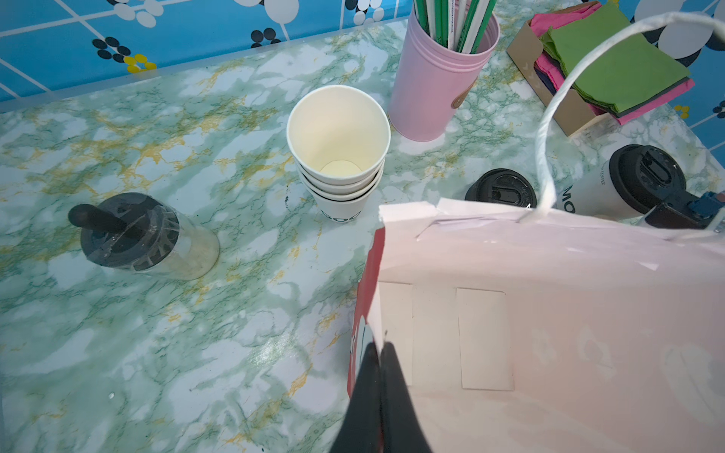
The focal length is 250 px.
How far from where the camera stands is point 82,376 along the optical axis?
0.882 feet

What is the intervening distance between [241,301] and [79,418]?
172 mm

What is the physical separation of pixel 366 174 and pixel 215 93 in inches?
13.22

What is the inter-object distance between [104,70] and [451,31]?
512 mm

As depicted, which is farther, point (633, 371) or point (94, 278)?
point (94, 278)

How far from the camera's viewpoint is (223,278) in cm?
31.6

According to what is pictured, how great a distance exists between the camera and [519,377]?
0.287 m

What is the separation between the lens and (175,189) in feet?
1.116

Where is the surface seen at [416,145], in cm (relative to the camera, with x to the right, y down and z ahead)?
(6.2, -9.8, 41.4)

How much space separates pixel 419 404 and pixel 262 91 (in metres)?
0.456

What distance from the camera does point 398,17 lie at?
520 millimetres

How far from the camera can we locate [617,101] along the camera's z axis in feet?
1.368

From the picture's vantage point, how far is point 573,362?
0.728ft

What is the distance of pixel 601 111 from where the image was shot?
0.421 m

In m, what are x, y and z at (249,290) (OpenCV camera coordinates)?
(-0.161, 0.095, 0.315)

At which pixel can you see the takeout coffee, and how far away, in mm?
(589, 191), 353 mm

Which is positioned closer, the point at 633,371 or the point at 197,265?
the point at 633,371

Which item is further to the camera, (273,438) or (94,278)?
(94,278)

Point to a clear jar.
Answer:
[145, 240]
